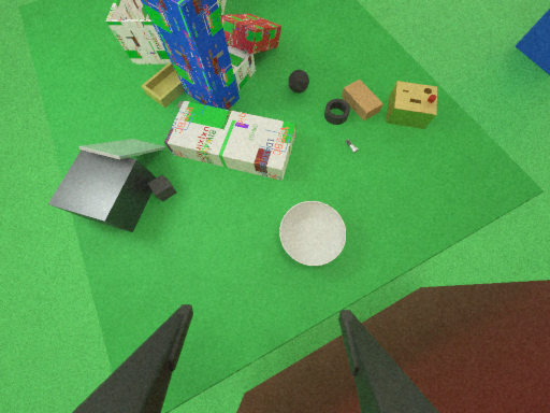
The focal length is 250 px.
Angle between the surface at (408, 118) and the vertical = 0 degrees
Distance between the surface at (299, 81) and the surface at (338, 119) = 0.109 metres
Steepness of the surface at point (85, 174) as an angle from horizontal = 0 degrees
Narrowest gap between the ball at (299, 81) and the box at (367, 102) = 0.069 metres
